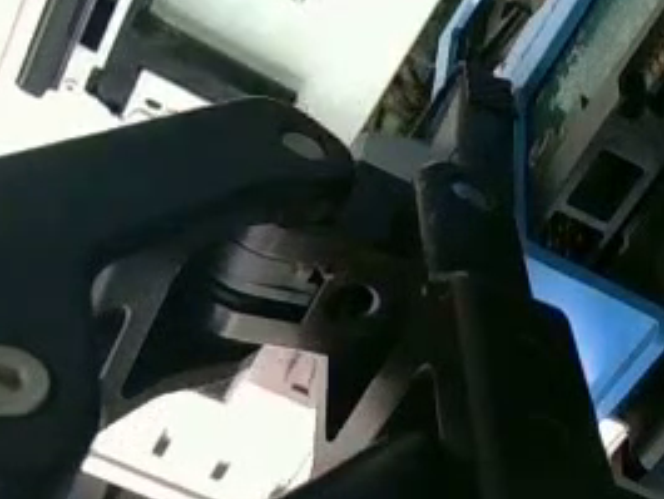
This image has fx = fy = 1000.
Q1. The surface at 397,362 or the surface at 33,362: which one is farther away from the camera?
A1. The surface at 397,362.

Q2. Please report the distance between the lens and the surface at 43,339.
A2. 7.8 centimeters.

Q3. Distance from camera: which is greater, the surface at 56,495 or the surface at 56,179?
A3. The surface at 56,179.

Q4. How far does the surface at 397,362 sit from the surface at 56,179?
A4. 3.6 centimeters.

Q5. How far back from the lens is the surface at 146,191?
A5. 9.6 centimeters.

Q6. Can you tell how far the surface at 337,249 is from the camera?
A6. 11.0 centimeters.

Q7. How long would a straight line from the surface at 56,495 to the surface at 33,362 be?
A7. 1.0 centimeters.

